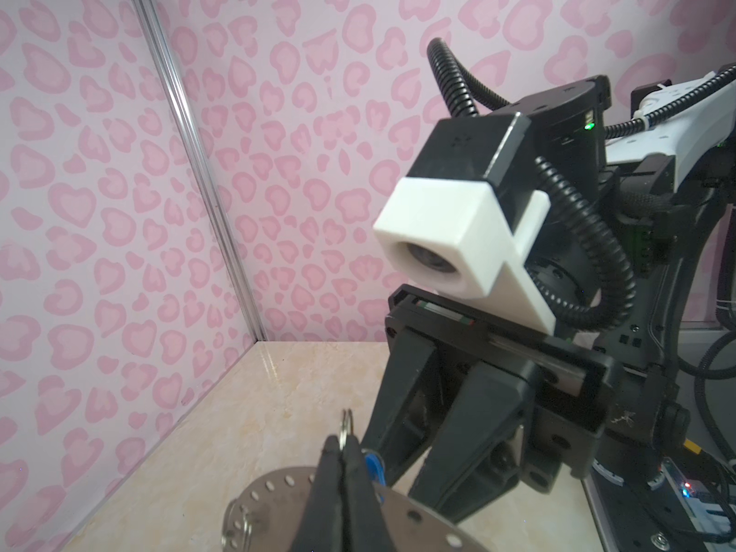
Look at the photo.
Prompt: Where along the depth axis is pixel 83,295, counting from the camera, in inches?
Response: around 20 inches

Prompt: What distance separates pixel 627,288 from the camera, in inches?
Response: around 5 inches

Prompt: For this image, determine the depth of pixel 388,172. I need it in inches.
Response: around 27 inches

Prompt: If you stretched a string from pixel 494,71 straight to pixel 168,528, how long would it be, in inches?
Response: around 34 inches

Prompt: How far from pixel 388,172 is pixel 8,83, in inches?
Response: around 26 inches

